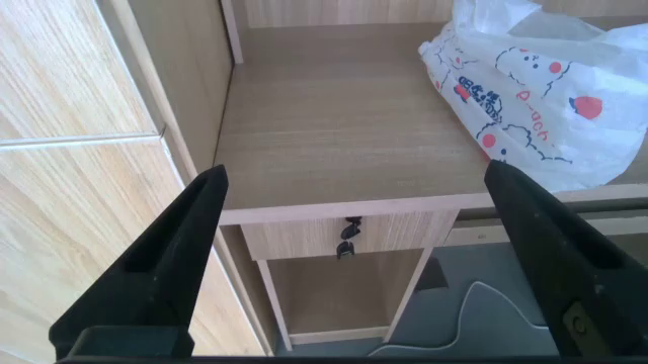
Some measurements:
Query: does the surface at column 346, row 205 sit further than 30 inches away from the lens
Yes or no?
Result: no
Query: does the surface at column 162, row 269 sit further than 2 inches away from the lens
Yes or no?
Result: yes
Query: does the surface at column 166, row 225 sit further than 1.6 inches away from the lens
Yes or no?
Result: yes
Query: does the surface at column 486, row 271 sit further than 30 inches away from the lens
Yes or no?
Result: yes
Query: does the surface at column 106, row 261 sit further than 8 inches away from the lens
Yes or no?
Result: yes
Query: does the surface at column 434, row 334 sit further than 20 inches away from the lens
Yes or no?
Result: yes
